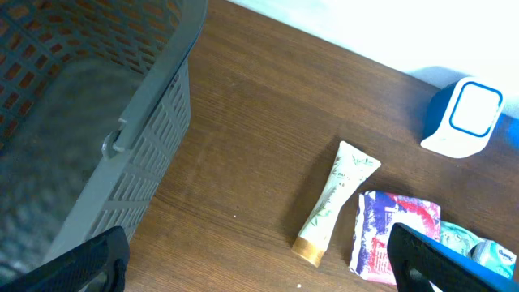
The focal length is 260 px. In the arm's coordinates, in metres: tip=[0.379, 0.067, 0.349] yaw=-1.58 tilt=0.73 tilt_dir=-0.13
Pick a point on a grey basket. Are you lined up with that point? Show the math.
Grey basket: at (96, 109)
Going straight down, the gripper lands at: (236, 222)
Offset right in the image ≈ -0.234 m
Offset up in the image ≈ 0.175 m
Image right, in the arm's axes = (cos(yaw), sin(yaw)) = (cos(-1.58), sin(-1.58)) = (-0.009, -1.000)
Image up, in the arm's axes = (-sin(yaw), cos(yaw)) = (1.000, -0.009)
Move = offset right × image right + offset up × image up = -0.234 × (-0.009, -1.000) + 0.175 × (1.000, -0.009) = (0.177, 0.232) m
Goal = tip + move = (0.379, 0.067) + (0.177, 0.232) = (0.556, 0.299) m
Length of the move = √(0.177² + 0.232²) = 0.292 m
Lined up (within 0.02 m)? 0.292 ≥ 0.02, so no
